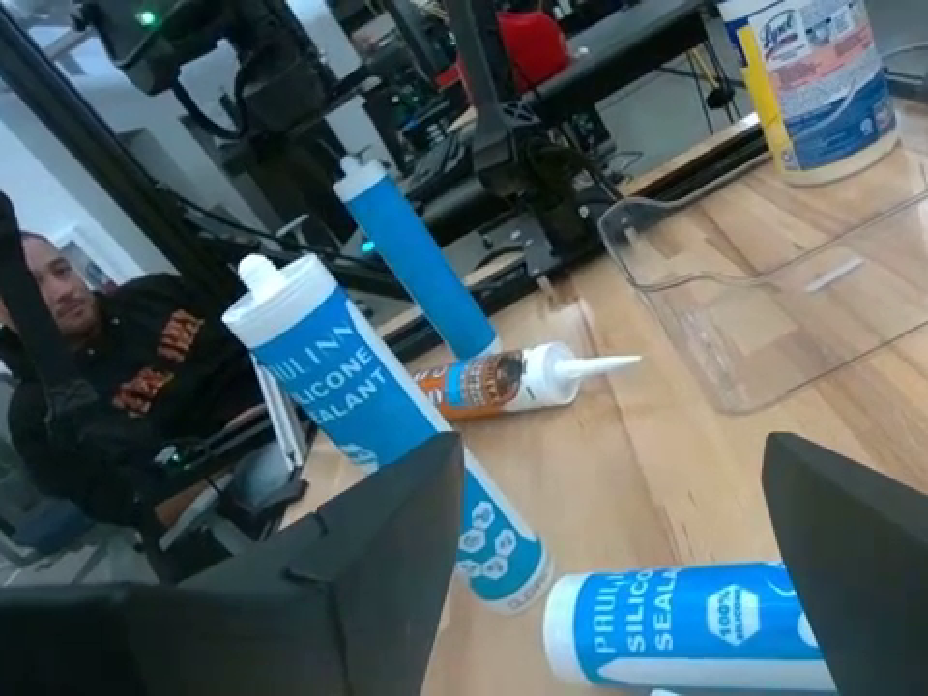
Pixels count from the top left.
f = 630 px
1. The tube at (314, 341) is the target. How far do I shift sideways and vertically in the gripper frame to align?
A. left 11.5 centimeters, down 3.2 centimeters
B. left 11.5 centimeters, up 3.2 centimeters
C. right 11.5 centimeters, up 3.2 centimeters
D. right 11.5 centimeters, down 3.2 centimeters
A.
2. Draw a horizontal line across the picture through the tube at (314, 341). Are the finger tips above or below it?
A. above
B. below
B.
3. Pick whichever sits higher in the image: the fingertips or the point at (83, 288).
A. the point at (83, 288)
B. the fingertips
A.
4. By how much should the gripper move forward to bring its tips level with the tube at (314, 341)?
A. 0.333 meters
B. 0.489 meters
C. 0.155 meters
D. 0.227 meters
C.
